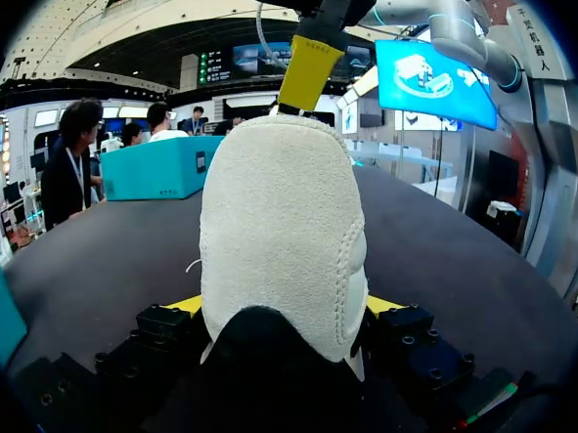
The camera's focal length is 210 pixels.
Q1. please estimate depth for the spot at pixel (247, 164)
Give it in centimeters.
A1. 6.5 cm.

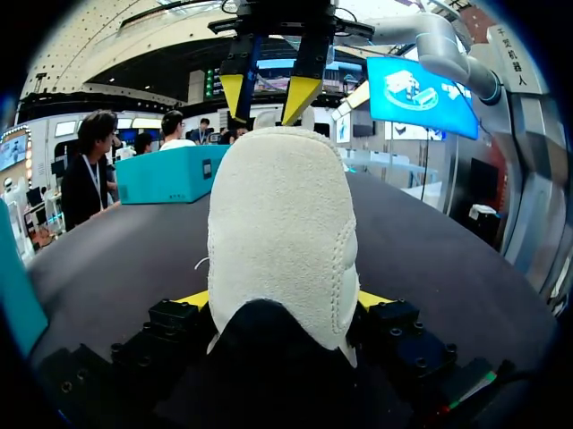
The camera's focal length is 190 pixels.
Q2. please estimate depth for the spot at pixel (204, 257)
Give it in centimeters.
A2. 21.0 cm.

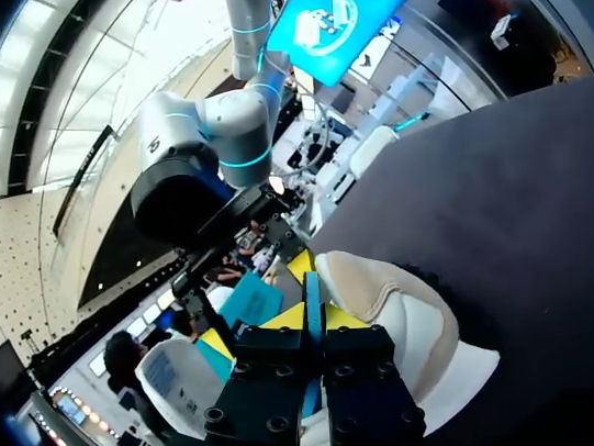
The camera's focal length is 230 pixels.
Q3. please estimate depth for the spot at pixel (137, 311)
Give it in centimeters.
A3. 545.4 cm.

